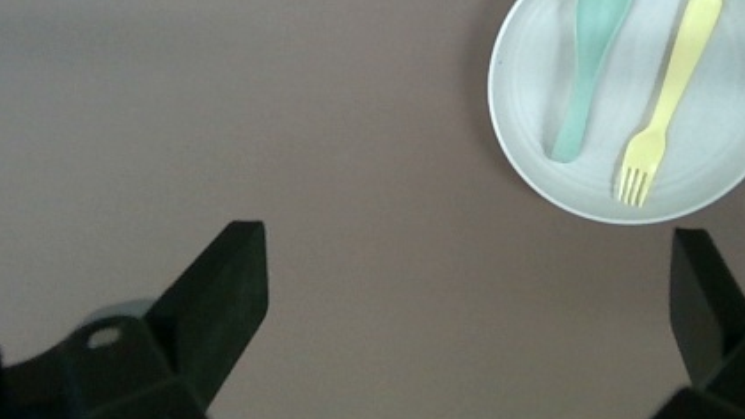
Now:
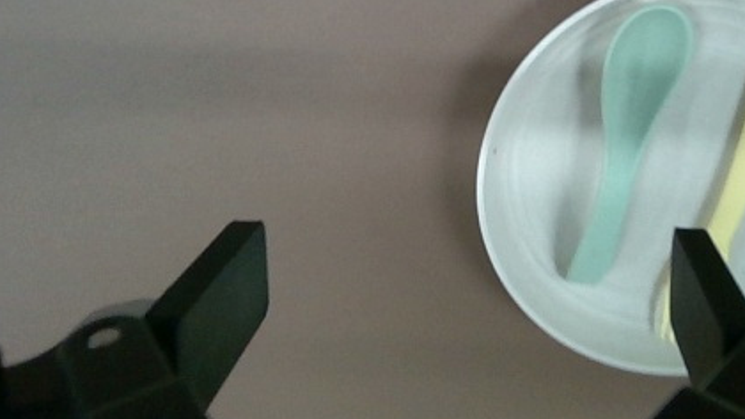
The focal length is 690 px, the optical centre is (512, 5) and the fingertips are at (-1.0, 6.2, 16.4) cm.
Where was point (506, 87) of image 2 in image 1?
[506, 18]
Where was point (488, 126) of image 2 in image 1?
[495, 46]
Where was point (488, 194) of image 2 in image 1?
[496, 95]
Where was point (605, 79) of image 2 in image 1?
[576, 12]
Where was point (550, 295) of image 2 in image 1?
[541, 170]
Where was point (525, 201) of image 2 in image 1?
[521, 101]
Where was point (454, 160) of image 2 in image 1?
[469, 72]
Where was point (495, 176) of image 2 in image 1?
[501, 82]
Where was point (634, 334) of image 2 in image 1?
[599, 199]
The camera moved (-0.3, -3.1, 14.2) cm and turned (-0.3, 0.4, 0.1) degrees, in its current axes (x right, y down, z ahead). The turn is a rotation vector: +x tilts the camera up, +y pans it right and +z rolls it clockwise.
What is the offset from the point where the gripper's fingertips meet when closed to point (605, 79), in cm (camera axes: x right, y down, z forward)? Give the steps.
In image 1: (576, 12)
Lens distortion: small
Without the rotation = (576, 12) rotated by (0.3, -0.4, -0.1) degrees = (571, 8)
Parallax in y = 8 − 79 = -71 px
Pixels from centre = 8 − 5 = 3 px
Depth = (focal length × move down − pixels from centre × move ahead) / parallax = (690 × (-3.1) − 3 × 14.2) / (-71) = (-2139 − 42.6) / (-71) = -2181.6 / (-71) = 30.7 cm
Right of the camera = (x − centre x) × depth / focal length = (605 − 512) × 30.7 / 690 = 4.1 cm
Down from the camera = (y − centre y) × depth / focal length = (79 − 5) × 30.7 / 690 = 3.3 cm
From the fingertips = (right, down, depth) − fingertips = (4.1, 3.3, 30.7) − (-1.0, 6.2, 16.4) = (5.1, -2.9, 14.3) cm
Between the fingers? no
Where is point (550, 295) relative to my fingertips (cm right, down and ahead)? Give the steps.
In image 1: (541, 170)
Lens distortion: small
Without the rotation = (541, 170) rotated by (0.3, -0.4, -0.1) degrees = (536, 166)
Parallax in y = 166 − 295 = -129 px
Pixels from centre = 166 − 5 = 161 px
Depth = (focal length × move down − pixels from centre × move ahead) / parallax = (690 × (-3.1) − 161 × 14.2) / (-129) = (-2139 − 2286.2) / (-129) = -4425.2 / (-129) = 34.3 cm
Right of the camera = (x − centre x) × depth / focal length = (550 − 512) × 34.3 / 690 = 1.9 cm
Down from the camera = (y − centre y) × depth / focal length = (295 − 5) × 34.3 / 690 = 14.4 cm
From the fingertips = (right, down, depth) − fingertips = (1.9, 14.4, 34.3) − (-1.0, 6.2, 16.4) = (2.9, 8.2, 17.9) cm
Between the fingers? no
